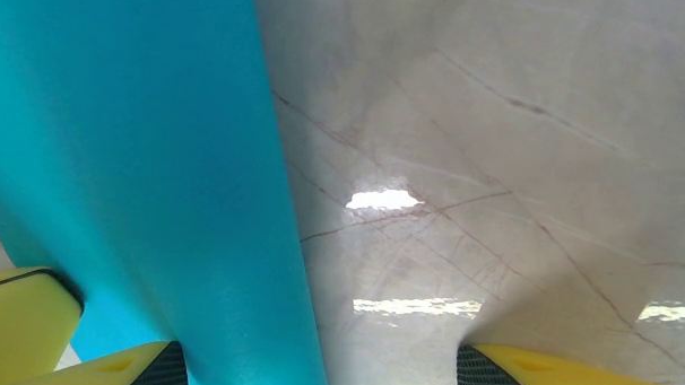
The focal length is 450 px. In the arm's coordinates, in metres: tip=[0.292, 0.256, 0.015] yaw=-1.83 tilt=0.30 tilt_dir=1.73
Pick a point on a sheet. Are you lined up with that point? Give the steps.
Sheet: at (119, 127)
Where the gripper would land: (333, 336)
Offset right in the picture ≈ -0.035 m
Offset up in the picture ≈ 0.050 m
Picture right, in the arm's axes = (cos(yaw), sin(yaw)) = (cos(-1.83), sin(-1.83)) = (-0.256, -0.967)
Picture up, in the arm's axes = (-sin(yaw), cos(yaw)) = (0.967, -0.256)
Move = offset right × picture right + offset up × picture up = -0.035 × (-0.256, -0.967) + 0.050 × (0.967, -0.256) = (0.057, 0.021) m
New position = tip + move = (0.292, 0.256) + (0.057, 0.021) = (0.349, 0.277) m
Distance to move = √(0.057² + 0.021²) = 0.061 m
Lined up (within 0.02 m)? 0.061 ≥ 0.02, so no
